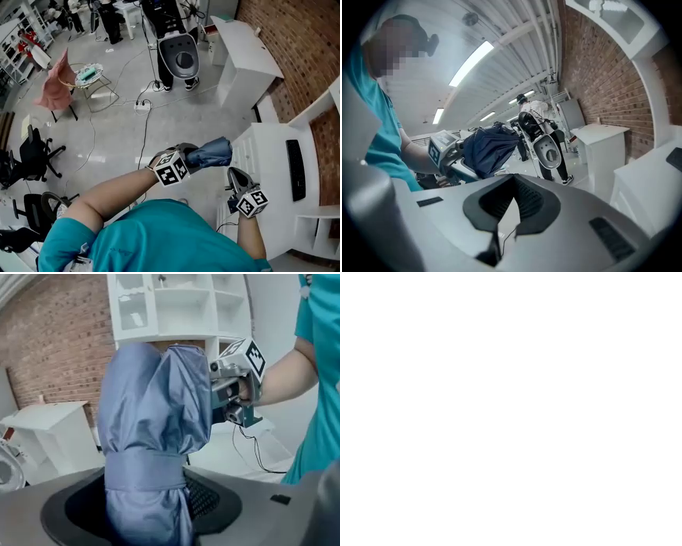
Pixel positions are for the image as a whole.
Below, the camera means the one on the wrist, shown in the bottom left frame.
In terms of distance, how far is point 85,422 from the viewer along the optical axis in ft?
3.465

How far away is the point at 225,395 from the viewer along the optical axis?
0.182 meters

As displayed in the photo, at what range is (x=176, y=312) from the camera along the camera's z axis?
33.16 inches

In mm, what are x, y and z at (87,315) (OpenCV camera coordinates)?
(-734, -931, 773)

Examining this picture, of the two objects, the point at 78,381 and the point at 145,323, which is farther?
the point at 78,381

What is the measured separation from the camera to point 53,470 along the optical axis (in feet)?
2.958

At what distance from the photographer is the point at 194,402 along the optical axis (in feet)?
0.349

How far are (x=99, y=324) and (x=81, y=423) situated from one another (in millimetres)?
1015

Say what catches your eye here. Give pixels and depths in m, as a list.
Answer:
- umbrella (155, 423): 0.092 m

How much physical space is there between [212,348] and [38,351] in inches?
73.31

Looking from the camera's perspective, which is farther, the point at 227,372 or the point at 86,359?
the point at 86,359

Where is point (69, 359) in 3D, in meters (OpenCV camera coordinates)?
(-1.036, -0.565, 0.906)

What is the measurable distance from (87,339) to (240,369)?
50.97 inches

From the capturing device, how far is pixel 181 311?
2.761ft

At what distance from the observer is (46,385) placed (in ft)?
3.138

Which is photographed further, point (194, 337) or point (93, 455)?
point (93, 455)

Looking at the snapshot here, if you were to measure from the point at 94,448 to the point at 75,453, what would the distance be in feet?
1.171

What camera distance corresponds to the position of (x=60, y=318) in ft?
2.308
